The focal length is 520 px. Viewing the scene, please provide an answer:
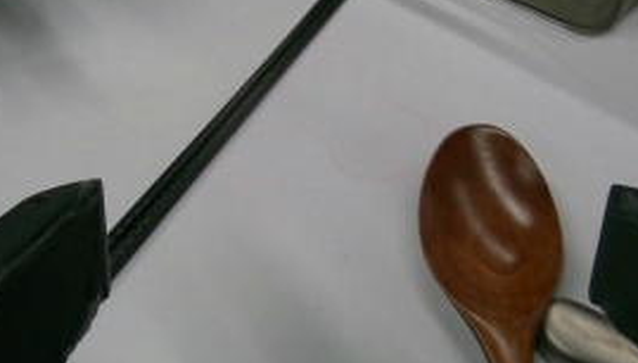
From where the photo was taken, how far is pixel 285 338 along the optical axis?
16.0cm

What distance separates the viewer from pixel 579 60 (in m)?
0.210

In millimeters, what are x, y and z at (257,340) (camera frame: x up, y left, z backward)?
(-49, 19, -161)

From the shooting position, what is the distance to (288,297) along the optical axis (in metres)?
0.168

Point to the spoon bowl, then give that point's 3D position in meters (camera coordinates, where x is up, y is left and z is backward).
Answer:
(494, 219), at (-0.011, -0.052, -0.157)

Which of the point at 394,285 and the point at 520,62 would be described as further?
the point at 520,62

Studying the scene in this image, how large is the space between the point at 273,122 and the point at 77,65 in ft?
0.398

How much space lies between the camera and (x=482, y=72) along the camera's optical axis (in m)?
0.214

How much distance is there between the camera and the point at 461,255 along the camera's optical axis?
15.6 cm

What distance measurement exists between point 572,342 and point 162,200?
144 millimetres

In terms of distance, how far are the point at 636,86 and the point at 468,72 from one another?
0.061 m

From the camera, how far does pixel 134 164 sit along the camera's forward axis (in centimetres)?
21.2

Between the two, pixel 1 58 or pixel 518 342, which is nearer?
pixel 518 342

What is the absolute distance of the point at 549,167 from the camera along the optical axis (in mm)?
183

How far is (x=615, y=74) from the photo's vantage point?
20.3 cm

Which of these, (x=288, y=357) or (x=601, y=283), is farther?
(x=288, y=357)

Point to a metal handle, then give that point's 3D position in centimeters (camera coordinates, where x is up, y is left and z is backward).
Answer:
(601, 347), at (-4.4, -7.5, -14.2)

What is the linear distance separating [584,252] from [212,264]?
120 millimetres

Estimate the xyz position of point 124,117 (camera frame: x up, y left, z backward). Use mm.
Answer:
(29, 89, -231)
